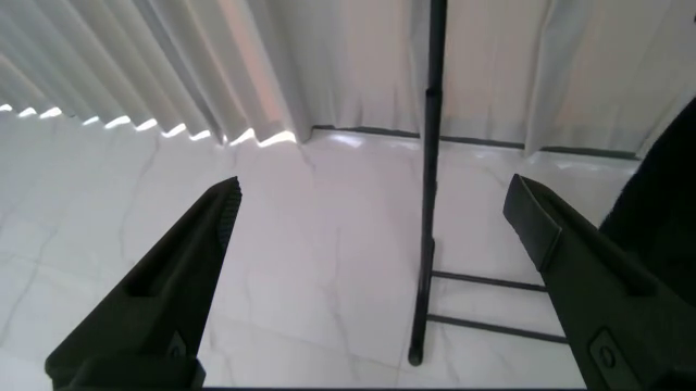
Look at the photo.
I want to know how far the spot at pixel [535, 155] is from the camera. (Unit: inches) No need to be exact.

about 54 in

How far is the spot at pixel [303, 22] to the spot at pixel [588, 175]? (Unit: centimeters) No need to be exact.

about 119 cm

